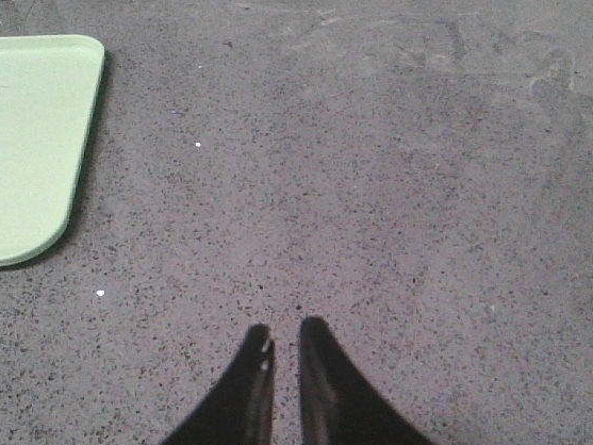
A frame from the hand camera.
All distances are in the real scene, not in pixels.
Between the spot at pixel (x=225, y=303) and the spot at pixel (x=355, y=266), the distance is 0.084 m.
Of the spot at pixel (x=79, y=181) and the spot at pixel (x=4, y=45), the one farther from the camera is the spot at pixel (x=4, y=45).
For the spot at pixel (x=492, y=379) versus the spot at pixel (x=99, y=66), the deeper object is the spot at pixel (x=99, y=66).
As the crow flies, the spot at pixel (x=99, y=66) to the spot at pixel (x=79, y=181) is 0.133 m.
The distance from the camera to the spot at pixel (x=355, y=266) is 0.330 m.
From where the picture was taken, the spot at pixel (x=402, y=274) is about 0.327 m away.
